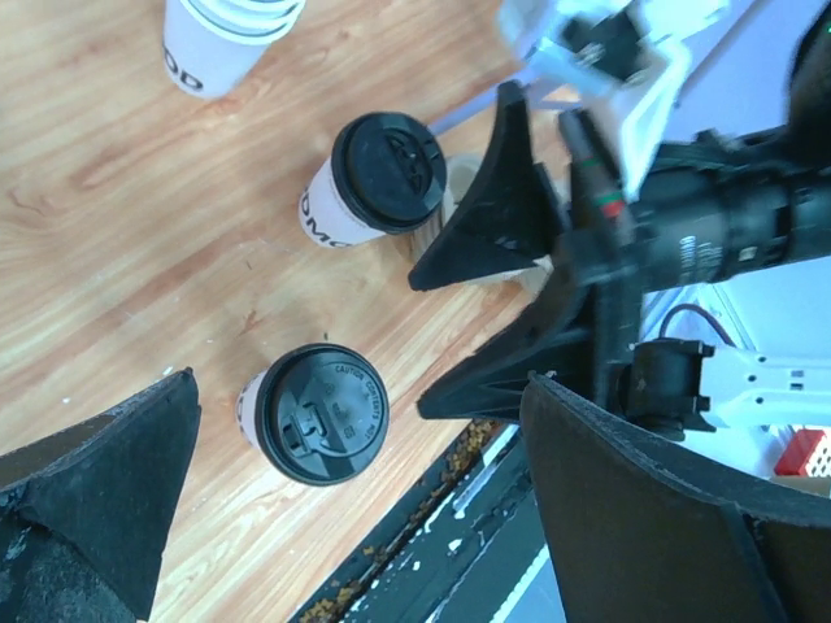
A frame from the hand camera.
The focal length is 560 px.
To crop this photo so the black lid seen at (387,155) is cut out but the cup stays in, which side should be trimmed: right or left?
right
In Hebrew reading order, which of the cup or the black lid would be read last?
the cup
